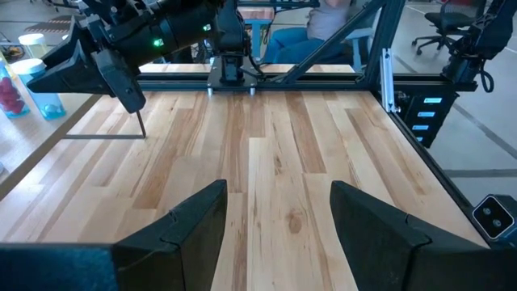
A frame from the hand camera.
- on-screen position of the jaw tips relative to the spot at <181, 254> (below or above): above
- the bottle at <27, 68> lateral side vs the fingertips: left
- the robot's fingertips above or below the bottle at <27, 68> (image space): below
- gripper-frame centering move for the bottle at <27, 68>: 248 millimetres left / 41 millimetres up
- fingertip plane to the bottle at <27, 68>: 178 millimetres
